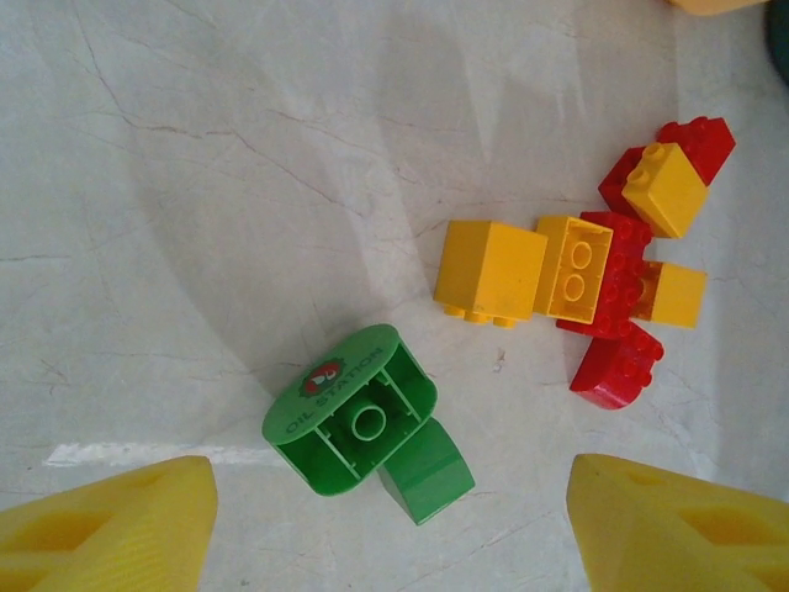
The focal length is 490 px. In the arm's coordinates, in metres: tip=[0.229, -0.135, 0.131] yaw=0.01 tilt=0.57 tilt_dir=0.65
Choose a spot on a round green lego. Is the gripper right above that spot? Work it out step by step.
Round green lego: pixel (351, 413)
Going straight down, the gripper lands at: (257, 354)
Offset right in the image ≈ 0.024 m
Offset up in the image ≈ -0.016 m
Image right, in the arm's axes = (cos(yaw), sin(yaw)) = (cos(0.01), sin(0.01)) = (1.000, 0.010)
Image up, in the arm's axes = (-sin(yaw), cos(yaw)) = (-0.010, 1.000)
Move = offset right × image right + offset up × image up = 0.024 × (1.000, 0.010) + (-0.016) × (-0.010, 1.000) = (0.024, -0.016) m
Goal = tip + move = (0.229, -0.135) + (0.024, -0.016) = (0.253, -0.151) m
Distance to move = √(0.024² + (-0.016)²) = 0.029 m
Lined up (within 0.02 m)? 0.029 ≥ 0.02, so no
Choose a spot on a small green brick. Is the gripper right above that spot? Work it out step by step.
Small green brick: pixel (424, 475)
Going straight down, the gripper lands at: (257, 354)
Offset right in the image ≈ 0.062 m
Offset up in the image ≈ -0.055 m
Image right, in the arm's axes = (cos(yaw), sin(yaw)) = (cos(0.01), sin(0.01)) = (1.000, 0.010)
Image up, in the arm's axes = (-sin(yaw), cos(yaw)) = (-0.010, 1.000)
Move = offset right × image right + offset up × image up = 0.062 × (1.000, 0.010) + (-0.055) × (-0.010, 1.000) = (0.063, -0.054) m
Goal = tip + move = (0.229, -0.135) + (0.063, -0.054) = (0.292, -0.189) m
Distance to move = √(0.063² + (-0.054)²) = 0.083 m
Lined up (within 0.02 m)? 0.083 ≥ 0.02, so no
